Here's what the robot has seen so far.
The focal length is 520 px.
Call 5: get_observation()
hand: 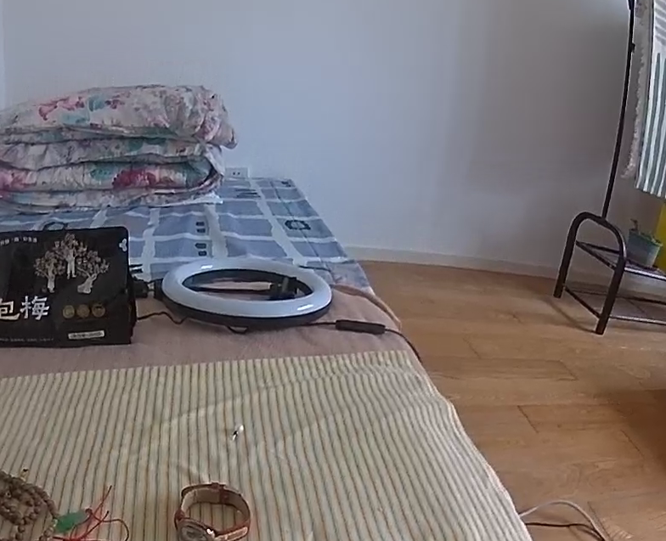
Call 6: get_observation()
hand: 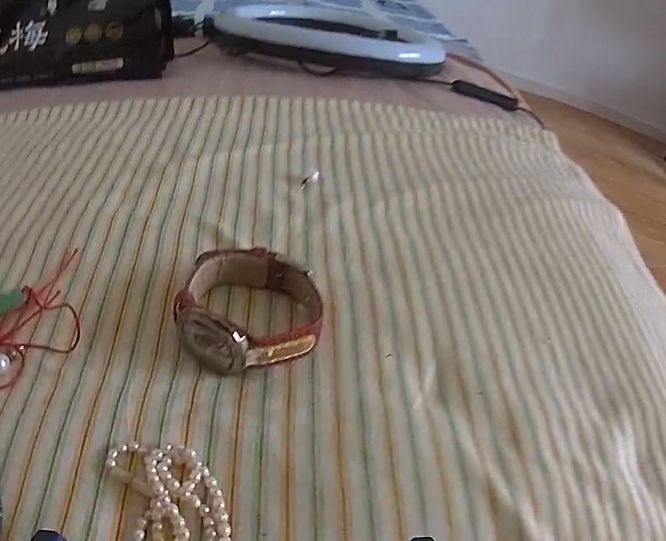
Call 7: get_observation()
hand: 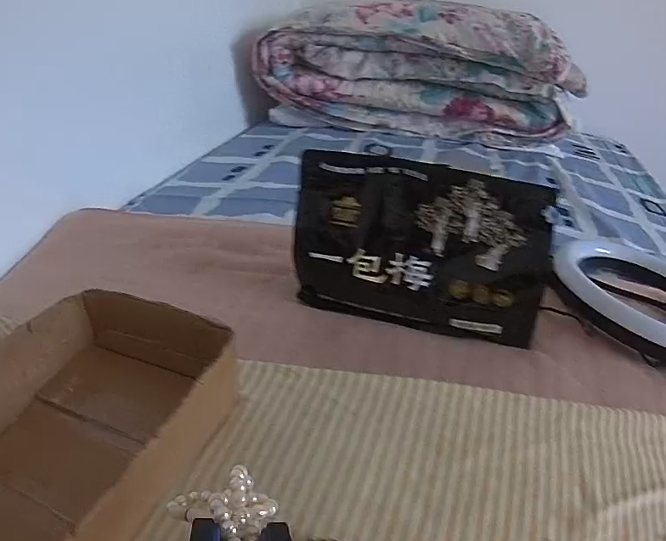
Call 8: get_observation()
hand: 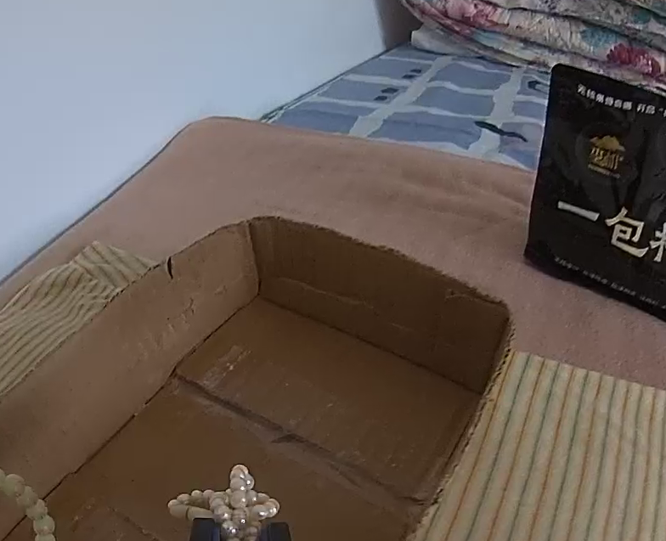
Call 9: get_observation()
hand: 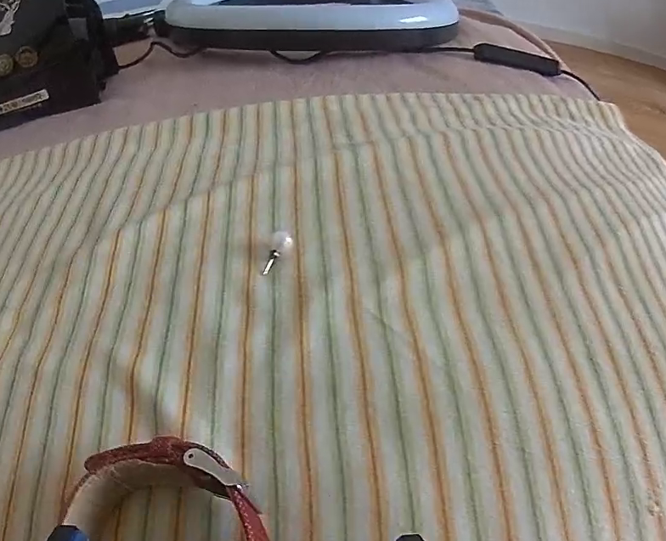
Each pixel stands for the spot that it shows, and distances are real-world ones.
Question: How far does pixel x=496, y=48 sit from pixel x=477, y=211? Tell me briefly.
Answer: Straight-line distance, pixel x=477, y=211 to pixel x=496, y=48: 0.7 ft.

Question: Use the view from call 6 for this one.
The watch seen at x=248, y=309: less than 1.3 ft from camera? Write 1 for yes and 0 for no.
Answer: 1

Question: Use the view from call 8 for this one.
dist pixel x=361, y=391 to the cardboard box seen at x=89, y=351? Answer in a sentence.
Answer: The distance of pixel x=361, y=391 from the cardboard box seen at x=89, y=351 is about 0.5 ft.

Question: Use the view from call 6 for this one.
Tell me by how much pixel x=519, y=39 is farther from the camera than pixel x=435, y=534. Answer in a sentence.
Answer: The camera's distance to pixel x=519, y=39 is greater than its distance to pixel x=435, y=534 by 4.9 ft.

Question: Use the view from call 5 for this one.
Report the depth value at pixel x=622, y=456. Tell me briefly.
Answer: The distance from the camera to pixel x=622, y=456 is 3.6 ft.

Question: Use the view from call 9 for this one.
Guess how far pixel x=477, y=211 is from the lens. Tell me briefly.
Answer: Pixel x=477, y=211 lies at roughly 0.7 ft from the camera.

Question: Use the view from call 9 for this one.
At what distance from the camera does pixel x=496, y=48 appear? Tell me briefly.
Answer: The range from the camera to pixel x=496, y=48 is 1.2 ft.

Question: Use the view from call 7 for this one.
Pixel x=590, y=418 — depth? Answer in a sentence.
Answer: Seen from the camera, pixel x=590, y=418 lies at a depth of 1.2 ft.

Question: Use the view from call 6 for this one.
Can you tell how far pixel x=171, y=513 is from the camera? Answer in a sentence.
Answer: Relative to the camera, pixel x=171, y=513 sits at a depth of 0.5 ft.

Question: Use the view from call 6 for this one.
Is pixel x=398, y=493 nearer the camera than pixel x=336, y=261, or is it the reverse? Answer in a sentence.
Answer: Comparing how far pixel x=398, y=493 and pixel x=336, y=261 are from the camera, the nearer is pixel x=398, y=493.

